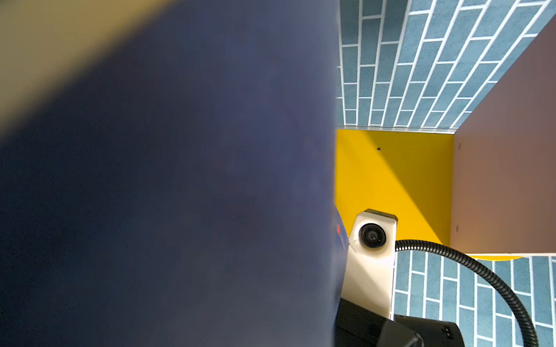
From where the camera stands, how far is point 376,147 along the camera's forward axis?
1.490 ft

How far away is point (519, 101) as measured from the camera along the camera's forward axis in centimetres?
25.3

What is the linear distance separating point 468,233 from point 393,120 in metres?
0.542

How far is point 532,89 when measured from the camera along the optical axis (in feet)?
0.778

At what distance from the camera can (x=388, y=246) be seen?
164 mm

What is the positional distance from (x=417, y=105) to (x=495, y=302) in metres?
0.545

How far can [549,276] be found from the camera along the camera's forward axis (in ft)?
1.963

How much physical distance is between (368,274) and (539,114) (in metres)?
0.221

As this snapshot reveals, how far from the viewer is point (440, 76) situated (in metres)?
0.581

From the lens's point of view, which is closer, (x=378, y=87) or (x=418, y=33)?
(x=418, y=33)

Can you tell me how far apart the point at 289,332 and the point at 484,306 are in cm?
82.8

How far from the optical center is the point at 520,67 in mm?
260

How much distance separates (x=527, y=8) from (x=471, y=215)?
0.355 m

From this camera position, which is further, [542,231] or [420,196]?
[420,196]

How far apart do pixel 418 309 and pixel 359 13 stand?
0.722 meters

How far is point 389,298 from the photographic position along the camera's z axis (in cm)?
16.2

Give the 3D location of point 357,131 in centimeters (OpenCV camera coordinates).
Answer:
(15.7, -7.4, 47.4)

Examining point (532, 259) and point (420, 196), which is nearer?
point (420, 196)

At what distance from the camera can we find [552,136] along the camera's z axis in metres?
0.201

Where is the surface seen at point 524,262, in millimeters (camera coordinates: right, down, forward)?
(668, 225, 620)

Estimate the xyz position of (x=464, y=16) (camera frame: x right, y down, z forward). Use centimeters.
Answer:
(33.7, -26.2, 44.1)

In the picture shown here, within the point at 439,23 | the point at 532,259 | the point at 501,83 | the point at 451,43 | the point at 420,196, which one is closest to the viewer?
the point at 501,83

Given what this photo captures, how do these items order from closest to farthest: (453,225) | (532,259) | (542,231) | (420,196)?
(542,231) < (453,225) < (420,196) < (532,259)
